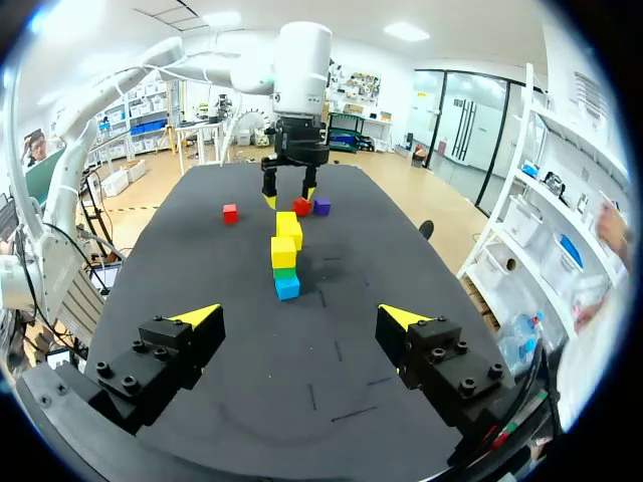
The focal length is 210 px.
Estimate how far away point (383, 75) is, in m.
3.51
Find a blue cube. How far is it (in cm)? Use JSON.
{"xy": [286, 286], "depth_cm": 29.2}
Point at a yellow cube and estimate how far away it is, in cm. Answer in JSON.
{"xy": [282, 246], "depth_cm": 27.0}
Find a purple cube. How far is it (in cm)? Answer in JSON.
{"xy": [323, 205], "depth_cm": 49.5}
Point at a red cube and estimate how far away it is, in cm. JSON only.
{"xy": [231, 215], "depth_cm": 44.1}
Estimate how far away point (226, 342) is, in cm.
23.8
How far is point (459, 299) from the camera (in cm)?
32.2
